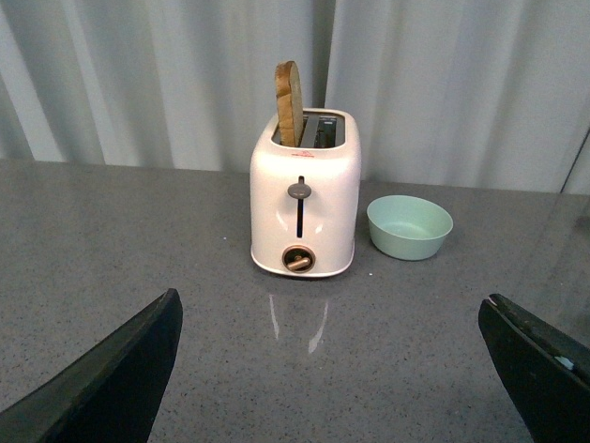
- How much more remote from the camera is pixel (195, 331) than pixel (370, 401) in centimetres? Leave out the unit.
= 6.5
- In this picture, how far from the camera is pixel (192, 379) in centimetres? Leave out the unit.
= 34.8
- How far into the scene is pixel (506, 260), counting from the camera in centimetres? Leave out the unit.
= 52.4
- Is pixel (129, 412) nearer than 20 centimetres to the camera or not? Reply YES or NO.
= YES
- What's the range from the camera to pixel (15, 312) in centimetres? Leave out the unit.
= 41.9
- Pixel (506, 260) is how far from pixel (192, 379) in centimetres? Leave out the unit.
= 44.2
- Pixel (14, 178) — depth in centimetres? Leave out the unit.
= 72.3
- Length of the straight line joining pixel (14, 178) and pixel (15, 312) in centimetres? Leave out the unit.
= 42.4
